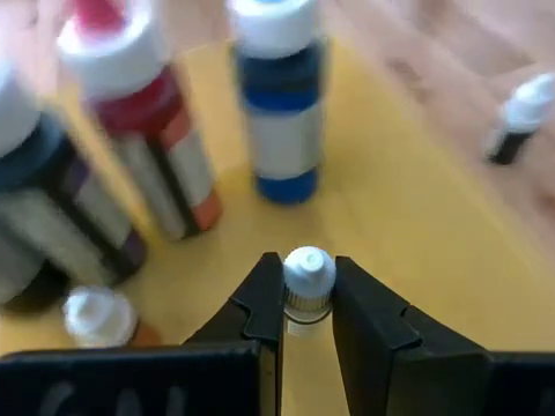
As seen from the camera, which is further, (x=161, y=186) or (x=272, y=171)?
(x=272, y=171)

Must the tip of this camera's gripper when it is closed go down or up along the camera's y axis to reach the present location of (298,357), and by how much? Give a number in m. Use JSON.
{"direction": "down", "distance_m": 0.038}

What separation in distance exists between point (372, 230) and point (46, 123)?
0.14 metres

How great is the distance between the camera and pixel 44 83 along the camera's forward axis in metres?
0.26

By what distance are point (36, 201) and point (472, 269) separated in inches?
6.62

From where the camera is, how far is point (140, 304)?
162 millimetres

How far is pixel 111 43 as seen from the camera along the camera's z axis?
104 millimetres

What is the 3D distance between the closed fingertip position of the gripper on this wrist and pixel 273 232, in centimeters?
7.1

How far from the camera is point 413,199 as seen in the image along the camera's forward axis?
18.5 centimetres

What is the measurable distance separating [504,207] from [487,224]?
0.01 m

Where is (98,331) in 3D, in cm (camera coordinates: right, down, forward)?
(-5.6, 3.9, 11.8)

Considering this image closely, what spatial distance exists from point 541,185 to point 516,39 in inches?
5.10

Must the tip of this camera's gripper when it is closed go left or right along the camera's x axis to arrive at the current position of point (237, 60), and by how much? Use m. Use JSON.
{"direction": "left", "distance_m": 0.026}

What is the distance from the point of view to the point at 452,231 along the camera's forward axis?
0.567 feet

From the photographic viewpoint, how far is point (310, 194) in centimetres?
18.5

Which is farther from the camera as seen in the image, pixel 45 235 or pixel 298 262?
pixel 45 235

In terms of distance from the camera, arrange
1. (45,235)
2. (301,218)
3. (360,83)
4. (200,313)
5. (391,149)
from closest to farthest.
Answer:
(45,235)
(200,313)
(301,218)
(391,149)
(360,83)

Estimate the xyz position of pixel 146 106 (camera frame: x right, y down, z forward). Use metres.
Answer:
(-0.041, -0.032, 0.118)

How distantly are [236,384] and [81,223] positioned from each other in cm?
11.5

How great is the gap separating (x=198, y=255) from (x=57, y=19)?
267 millimetres

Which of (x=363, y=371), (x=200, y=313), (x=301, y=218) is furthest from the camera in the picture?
(x=301, y=218)

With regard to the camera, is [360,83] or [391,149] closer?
[391,149]

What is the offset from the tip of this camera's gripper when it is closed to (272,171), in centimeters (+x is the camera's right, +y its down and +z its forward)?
(-1.4, -3.6, 5.5)

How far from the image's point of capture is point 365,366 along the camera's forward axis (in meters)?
0.07

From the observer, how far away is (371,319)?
0.230ft

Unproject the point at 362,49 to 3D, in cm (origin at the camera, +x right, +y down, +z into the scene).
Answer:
(5.9, -11.0, 25.9)

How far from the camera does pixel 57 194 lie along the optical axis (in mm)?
118
